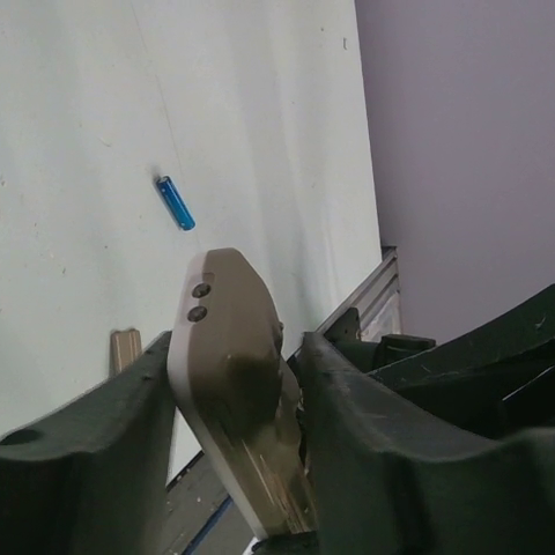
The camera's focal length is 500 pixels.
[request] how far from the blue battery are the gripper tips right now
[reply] 0.226m.
